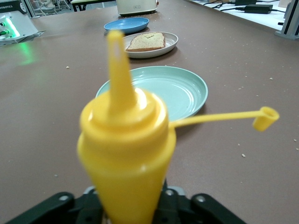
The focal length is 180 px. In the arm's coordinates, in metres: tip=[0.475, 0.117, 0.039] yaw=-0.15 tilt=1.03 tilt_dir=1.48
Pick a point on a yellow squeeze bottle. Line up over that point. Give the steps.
Yellow squeeze bottle: pixel (126, 154)
Where the gripper would land: (145, 203)
Gap right in the image ≈ 0.013 m (as if seen from straight overhead; perspective puts the point's pixel left of the landing spot)
Gap up in the image ≈ -0.054 m (as if seen from straight overhead; perspective puts the point's pixel above the landing spot)
Image right, in the arm's axes = (cos(yaw), sin(yaw)) = (cos(-0.15), sin(-0.15)) = (0.989, -0.149)
Image up, in the arm's axes = (-sin(yaw), cos(yaw)) = (0.149, 0.989)
Move = gap right × image right + gap up × image up = 0.013 × (0.989, -0.149) + (-0.054) × (0.149, 0.989) = (0.005, -0.055) m
New position = tip + move = (0.475, 0.117) + (0.005, -0.055) = (0.480, 0.062) m
Length of the move = √(0.005² + (-0.055)²) = 0.055 m
Lined up to begin with (within 0.02 m)? 0.055 ≥ 0.02, so no
